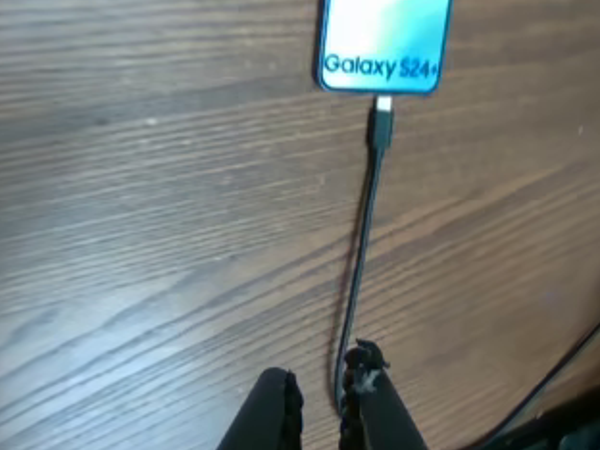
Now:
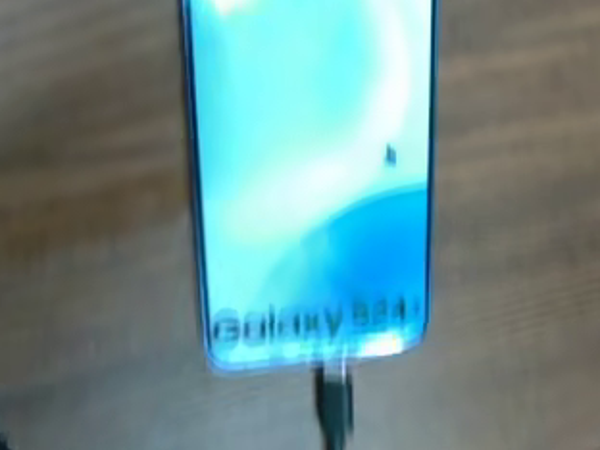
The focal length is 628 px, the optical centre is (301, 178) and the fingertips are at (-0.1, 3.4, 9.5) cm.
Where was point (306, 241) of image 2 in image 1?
[384, 12]
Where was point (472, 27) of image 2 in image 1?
out of view
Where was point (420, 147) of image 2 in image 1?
out of view
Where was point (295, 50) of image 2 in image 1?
out of view
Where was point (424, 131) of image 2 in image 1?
out of view
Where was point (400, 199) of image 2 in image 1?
out of view
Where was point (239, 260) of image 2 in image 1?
[346, 17]
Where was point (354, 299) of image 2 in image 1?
[403, 56]
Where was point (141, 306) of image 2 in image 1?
[281, 40]
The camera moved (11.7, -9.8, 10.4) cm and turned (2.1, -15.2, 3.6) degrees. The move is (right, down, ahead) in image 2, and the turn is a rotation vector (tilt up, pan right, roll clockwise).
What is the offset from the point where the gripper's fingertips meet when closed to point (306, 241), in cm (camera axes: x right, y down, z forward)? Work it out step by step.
Same point in image 1: (384, 12)
Lens distortion: small
Without the rotation = (384, 12) rotated by (-2.1, 15.2, -3.6) degrees = (551, 15)
Shift in x = 551 - 306 = 245 px
Pixels from centre = 551 - 301 = 250 px
Depth = (focal length * move right - pixels from centre * move ahead) / shift = (628 * 11.7 - 250 * 10.4) / 245 = (7347.6 - 2600) / 245 = 4747.6 / 245 = 19.4 cm
Right of the camera = (x - centre x) * depth / focal length = (306 - 301) * 19.4 / 628 = 0.2 cm
Down from the camera = (y - centre y) * depth / focal length = (241 - 178) * 19.4 / 628 = 1.9 cm
From the fingertips = (right, down, depth) - fingertips = (0.2, 1.9, 19.4) - (-0.1, 3.4, 9.5) = (0.3, -1.5, 9.9) cm
Would closing now pinch that exact spot? no
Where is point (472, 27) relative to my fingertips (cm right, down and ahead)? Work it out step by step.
Same point in image 1: out of view, so can't triangulate
Estimated depth: about 19.9 cm
Right of the camera = (x - centre x) * depth / focal length = (472 - 301) * 19.9 / 628 = 5.4 cm
Down from the camera = (y - centre y) * depth / focal length = (27 - 178) * 19.9 / 628 = -4.8 cm
From the fingertips = (right, down, depth) - fingertips = (5.4, -4.8, 19.9) - (-0.1, 3.4, 9.5) = (5.5, -8.2, 10.4) cm
Would closing now pinch that exact spot? no
